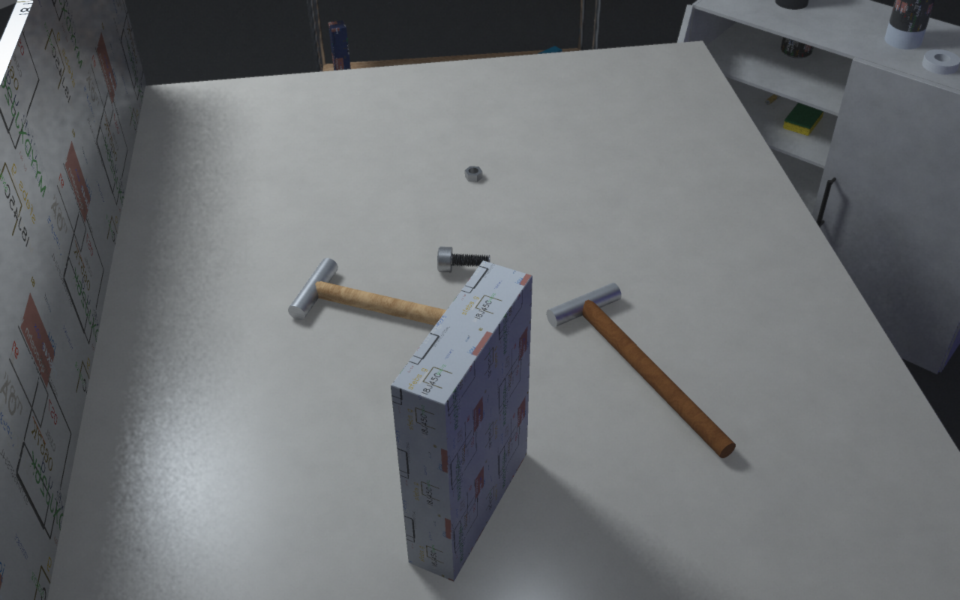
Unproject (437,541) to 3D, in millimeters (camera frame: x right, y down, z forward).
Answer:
(-45, 259, 1096)

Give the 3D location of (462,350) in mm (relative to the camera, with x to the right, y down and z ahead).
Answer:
(-17, 49, 989)

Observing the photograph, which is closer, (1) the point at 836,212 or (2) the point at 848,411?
(2) the point at 848,411

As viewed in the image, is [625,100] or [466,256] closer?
[466,256]

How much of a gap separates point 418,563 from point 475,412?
0.225 metres

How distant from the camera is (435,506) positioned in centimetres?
105.4

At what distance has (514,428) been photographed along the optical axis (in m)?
1.182

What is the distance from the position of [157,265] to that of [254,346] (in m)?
0.249

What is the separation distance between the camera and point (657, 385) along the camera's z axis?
1.324 metres

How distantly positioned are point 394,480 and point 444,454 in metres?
0.271

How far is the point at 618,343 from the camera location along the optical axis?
4.526 ft

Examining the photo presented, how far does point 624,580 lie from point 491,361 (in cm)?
30.9

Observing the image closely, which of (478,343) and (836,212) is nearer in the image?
(478,343)

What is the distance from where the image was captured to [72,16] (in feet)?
4.828

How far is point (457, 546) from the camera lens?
110.8 cm

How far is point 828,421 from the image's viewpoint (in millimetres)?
1301

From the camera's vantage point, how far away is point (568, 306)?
142.7 centimetres
